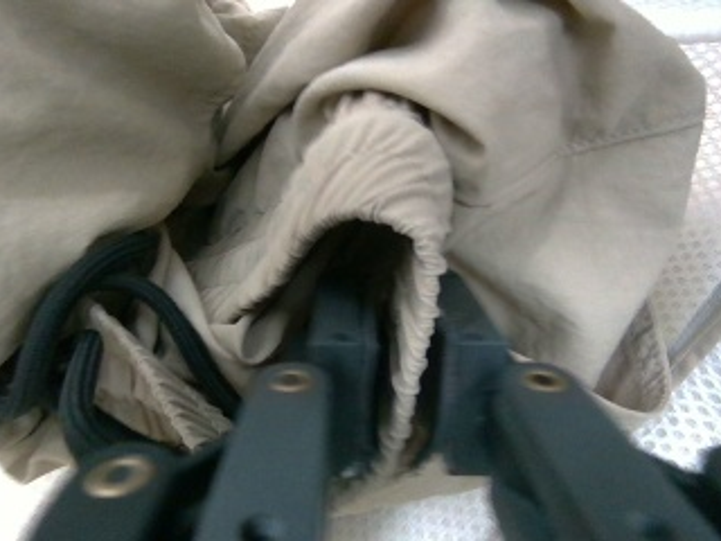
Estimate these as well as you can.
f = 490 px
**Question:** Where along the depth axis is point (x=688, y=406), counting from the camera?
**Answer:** 14.2 cm

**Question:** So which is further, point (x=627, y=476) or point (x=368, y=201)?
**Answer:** point (x=368, y=201)

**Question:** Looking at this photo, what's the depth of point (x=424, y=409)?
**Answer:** 8.1 cm

